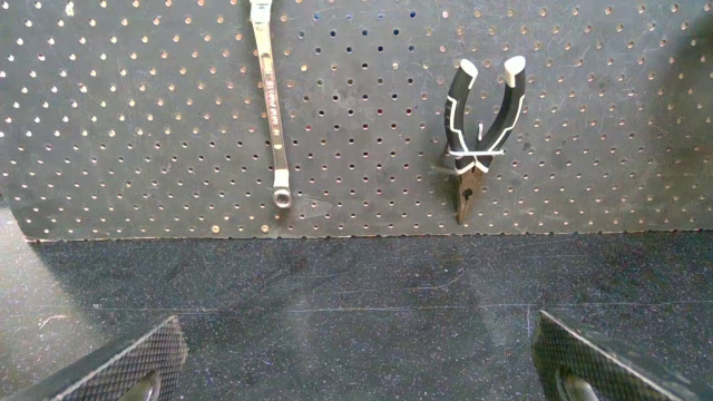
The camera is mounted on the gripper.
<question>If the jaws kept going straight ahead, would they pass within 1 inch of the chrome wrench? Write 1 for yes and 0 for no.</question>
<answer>0</answer>
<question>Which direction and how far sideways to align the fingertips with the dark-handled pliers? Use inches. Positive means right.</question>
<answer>3.6</answer>
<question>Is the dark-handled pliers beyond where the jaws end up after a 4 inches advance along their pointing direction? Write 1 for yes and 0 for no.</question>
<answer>1</answer>
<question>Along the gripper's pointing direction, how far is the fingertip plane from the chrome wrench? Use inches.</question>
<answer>9.5</answer>
